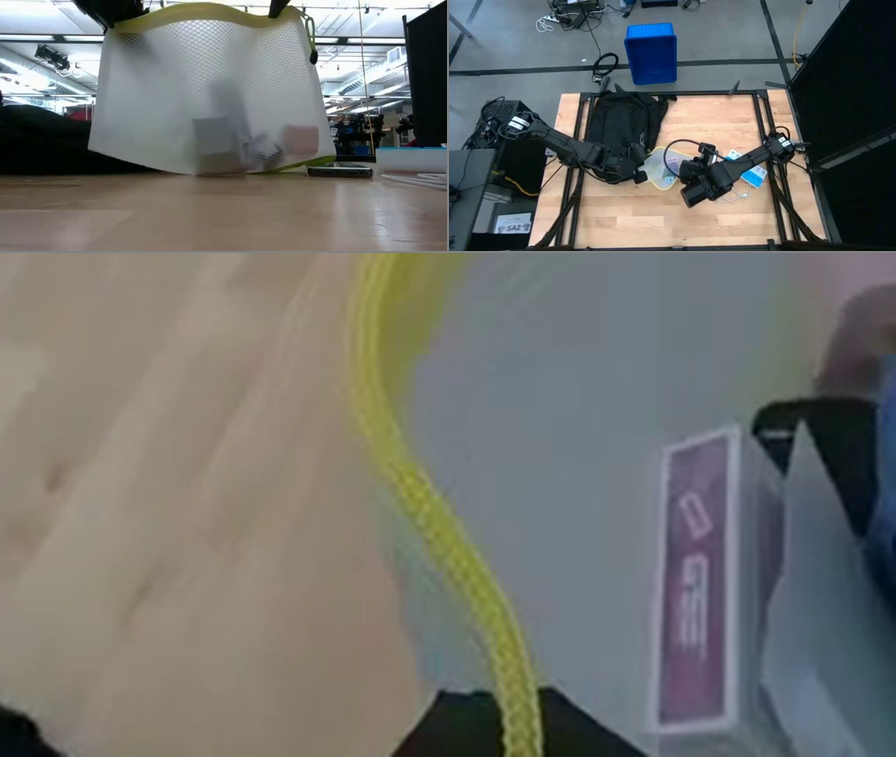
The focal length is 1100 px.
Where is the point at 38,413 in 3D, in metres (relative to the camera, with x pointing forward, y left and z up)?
(0.395, 0.150, 0.033)

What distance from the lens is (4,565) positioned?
1.167 feet

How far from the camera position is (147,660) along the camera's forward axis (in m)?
0.32

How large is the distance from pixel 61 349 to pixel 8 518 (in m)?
0.08

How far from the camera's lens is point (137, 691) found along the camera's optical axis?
31.8cm

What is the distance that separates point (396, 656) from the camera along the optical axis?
31.0 centimetres

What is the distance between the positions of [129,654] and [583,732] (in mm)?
260

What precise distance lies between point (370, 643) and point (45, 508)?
13.3cm

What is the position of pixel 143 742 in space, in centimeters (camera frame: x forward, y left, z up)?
(30.8, 8.8, -6.8)

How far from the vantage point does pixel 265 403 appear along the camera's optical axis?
14.82 inches

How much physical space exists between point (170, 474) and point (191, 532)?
0.03 m

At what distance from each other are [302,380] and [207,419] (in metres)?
0.04

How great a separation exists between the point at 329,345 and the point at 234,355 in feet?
0.12

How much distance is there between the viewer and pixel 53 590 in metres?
0.35

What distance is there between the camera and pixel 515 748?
0.09 meters

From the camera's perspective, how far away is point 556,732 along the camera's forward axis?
91 mm

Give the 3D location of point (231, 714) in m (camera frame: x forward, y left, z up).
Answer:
(0.308, 0.062, -0.060)

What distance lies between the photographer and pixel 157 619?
0.33m
